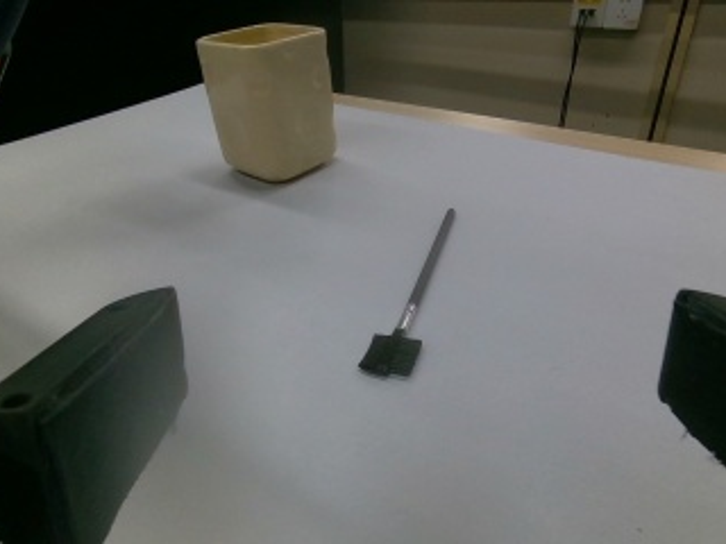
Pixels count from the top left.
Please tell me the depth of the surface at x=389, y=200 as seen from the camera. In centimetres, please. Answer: approximately 38 centimetres
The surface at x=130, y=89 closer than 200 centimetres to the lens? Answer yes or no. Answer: yes
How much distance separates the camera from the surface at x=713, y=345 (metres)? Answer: approximately 0.07 metres
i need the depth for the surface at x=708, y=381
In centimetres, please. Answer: approximately 7 centimetres
